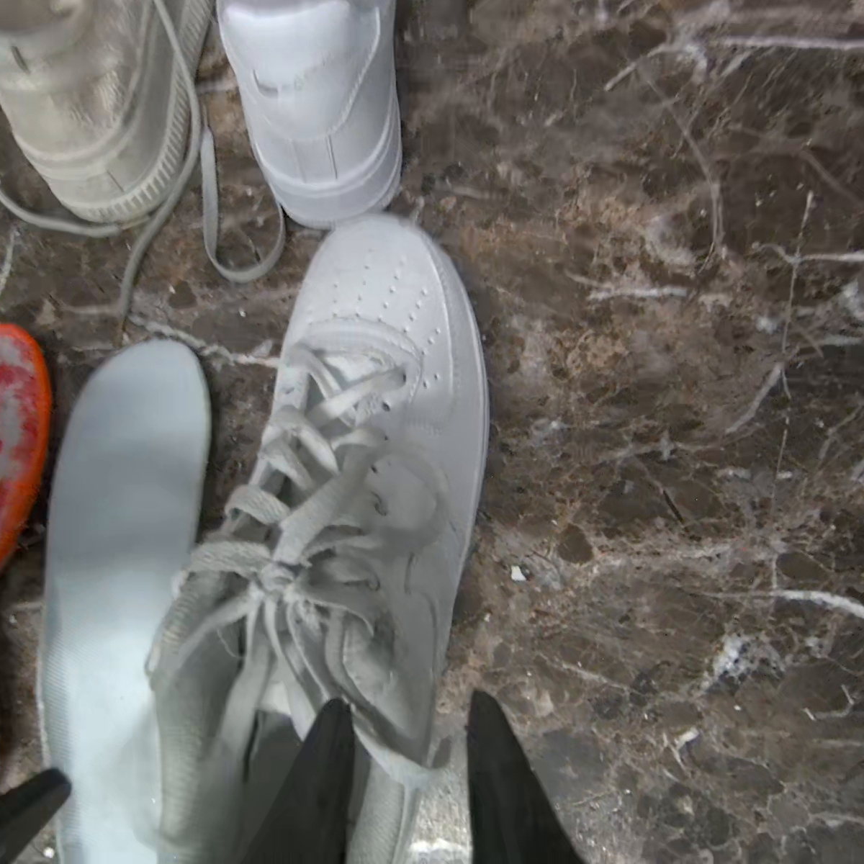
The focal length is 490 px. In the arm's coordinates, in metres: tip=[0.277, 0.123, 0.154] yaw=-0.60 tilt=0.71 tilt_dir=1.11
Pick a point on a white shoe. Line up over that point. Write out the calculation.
White shoe: at (310, 52)
Where the gripper would land: (424, 668)
Offset right in the image ≈ -0.042 m
Offset up in the image ≈ 0.201 m
Image right, in the arm's axes = (cos(yaw), sin(yaw)) = (cos(-0.60), sin(-0.60)) = (0.825, -0.565)
Image up, in the arm's axes = (-sin(yaw), cos(yaw)) = (0.565, 0.825)
Move = offset right · image right + offset up · image up = -0.042 · (0.825, -0.565) + 0.201 · (0.565, 0.825) = (0.079, 0.190) m
Target = tip + move = (0.277, 0.123) + (0.079, 0.190) = (0.356, 0.313) m
Length of the move = √(0.079² + 0.190²) = 0.206 m
Lined up to begin with (within 0.02 m)? 0.206 ≥ 0.02, so no
